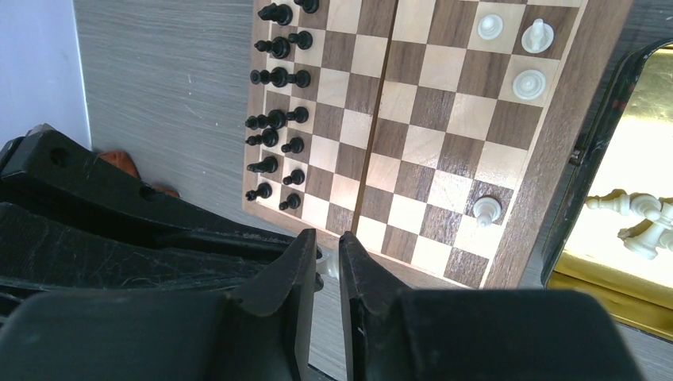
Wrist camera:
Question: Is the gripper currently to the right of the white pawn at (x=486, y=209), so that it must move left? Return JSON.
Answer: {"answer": false}

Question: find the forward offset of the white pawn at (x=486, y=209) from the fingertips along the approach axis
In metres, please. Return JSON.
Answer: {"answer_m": 0.076}

